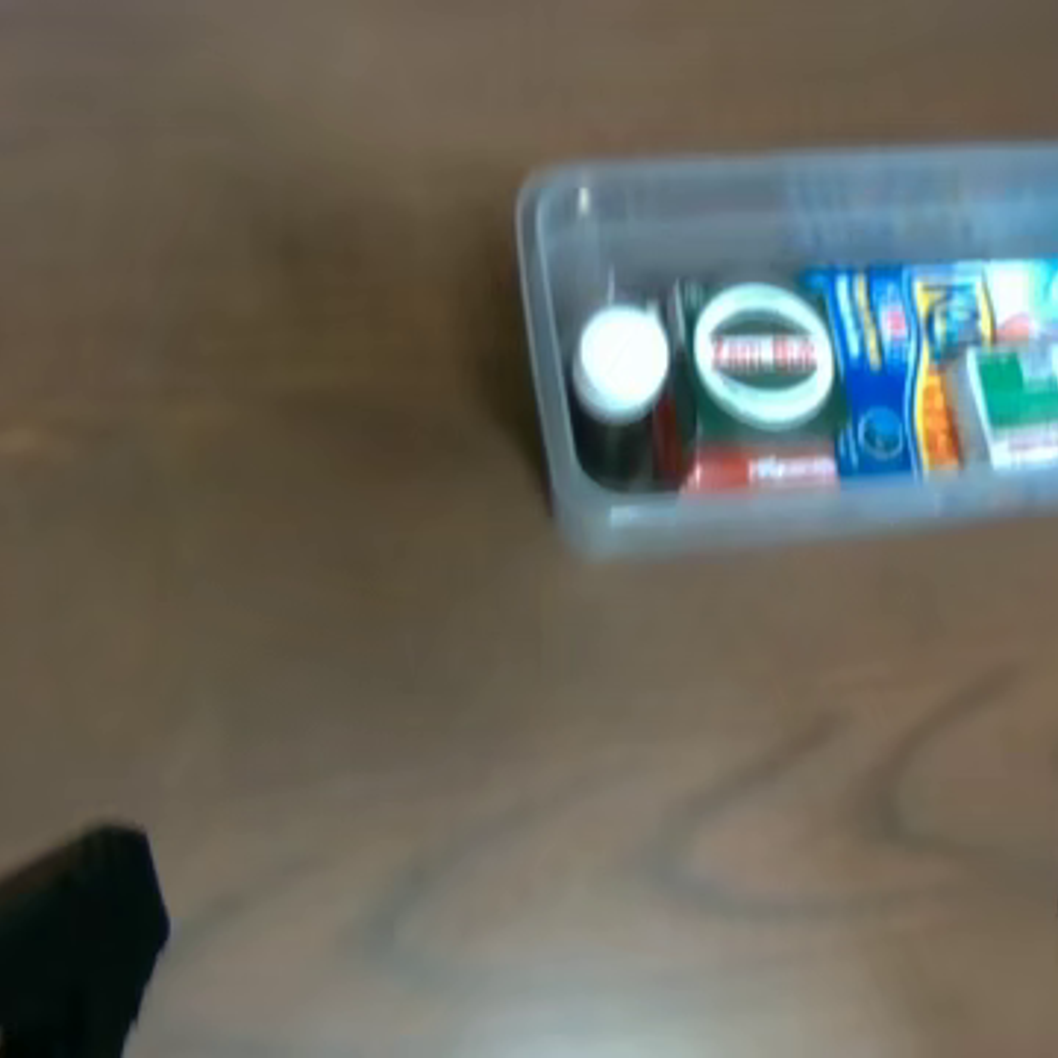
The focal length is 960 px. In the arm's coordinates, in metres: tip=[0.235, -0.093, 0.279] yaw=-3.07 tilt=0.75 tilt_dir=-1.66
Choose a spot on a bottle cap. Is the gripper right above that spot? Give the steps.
Bottle cap: pixel (624, 339)
Where the gripper would land: (469, 820)
Gap right in the image ≈ 0.037 m
Gap up in the image ≈ 0.148 m
Image right, in the arm's axes = (cos(yaw), sin(yaw)) = (cos(-3.07), sin(-3.07)) = (-0.997, -0.072)
Image up, in the arm's axes = (-sin(yaw), cos(yaw)) = (0.072, -0.997)
Move = gap right × image right + gap up × image up = 0.037 × (-0.997, -0.072) + 0.148 × (0.072, -0.997) = (-0.026, -0.150) m
Target = tip + move = (0.235, -0.093) + (-0.026, -0.150) = (0.209, -0.243) m
Distance to move = √((-0.026)² + (-0.150)²) = 0.152 m
Lined up (within 0.02 m)? 0.152 ≥ 0.02, so no
